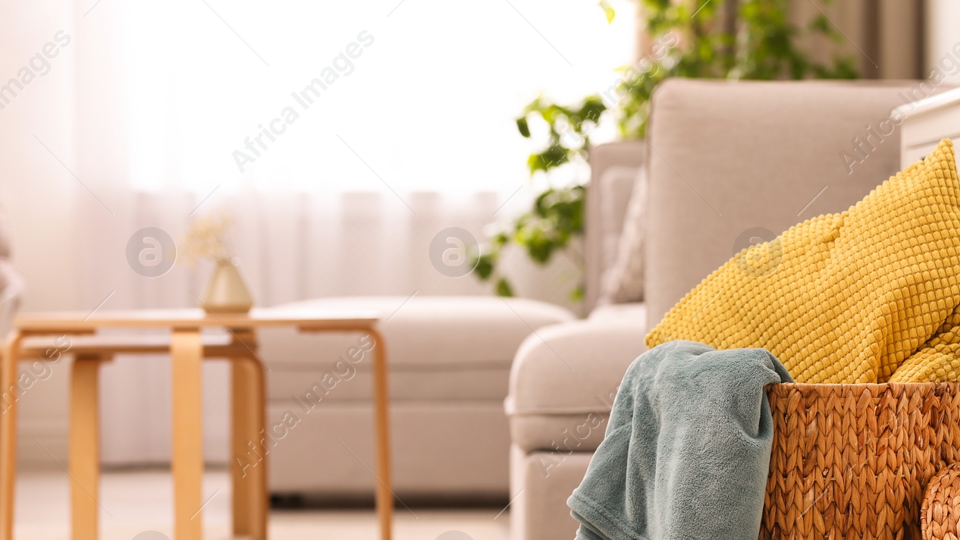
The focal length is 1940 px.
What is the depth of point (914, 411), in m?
2.349
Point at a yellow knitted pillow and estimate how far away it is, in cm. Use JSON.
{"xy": [859, 290], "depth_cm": 242.9}
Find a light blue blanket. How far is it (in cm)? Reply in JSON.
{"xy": [683, 488], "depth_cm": 228.8}
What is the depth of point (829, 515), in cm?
231.8
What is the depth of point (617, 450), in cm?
242.3
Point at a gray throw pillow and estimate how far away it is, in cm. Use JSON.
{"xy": [630, 249], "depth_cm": 409.8}
